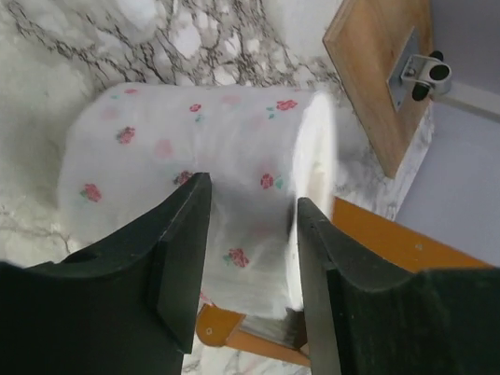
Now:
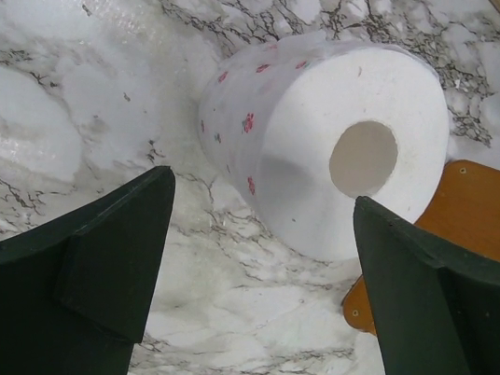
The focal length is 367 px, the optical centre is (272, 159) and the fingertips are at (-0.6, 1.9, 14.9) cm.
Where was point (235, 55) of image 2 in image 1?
[113, 90]
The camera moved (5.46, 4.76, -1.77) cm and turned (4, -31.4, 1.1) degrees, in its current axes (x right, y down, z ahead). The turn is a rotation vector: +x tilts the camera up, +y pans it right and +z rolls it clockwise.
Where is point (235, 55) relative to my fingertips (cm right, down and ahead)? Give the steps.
In image 1: (113, 90)
Lens distortion: small
Corrected for the turn = (113, 90) rotated by (-4, 31.4, -1.1) degrees = (323, 122)
Parallax in x = 323 - 235 = 88 px
Pixels from centre = 323 - 272 = 51 px
Depth = (focal length * move right - pixels from centre * move ahead) / parallax = (367 * 5.46 - 51 * (-1.77)) / 88 = (2003.82 - (-90.27)) / 88 = 2094.09 / 88 = 23.8 cm
Right of the camera = (x - centre x) * depth / focal length = (235 - 272) * 23.8 / 367 = -2.4 cm
Down from the camera = (y - centre y) * depth / focal length = (55 - 159) * 23.8 / 367 = -6.7 cm
From the fingertips = (right, down, depth) - fingertips = (-2.4, -6.7, 23.8) - (-0.6, 1.9, 14.9) = (-1.8, -8.6, 8.9) cm
Is that point where the fingertips would close? no
